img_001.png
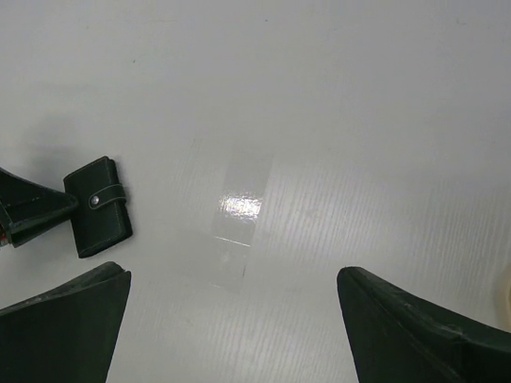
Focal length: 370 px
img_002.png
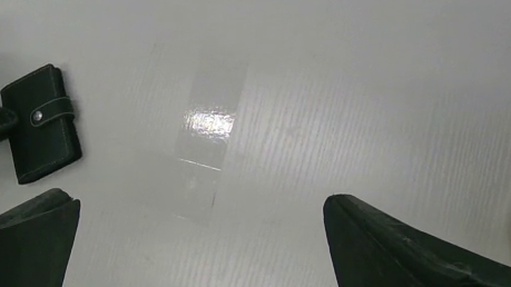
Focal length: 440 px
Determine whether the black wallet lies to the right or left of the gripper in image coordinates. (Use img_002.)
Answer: Left.
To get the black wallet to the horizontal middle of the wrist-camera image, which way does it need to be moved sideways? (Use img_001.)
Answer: Right.
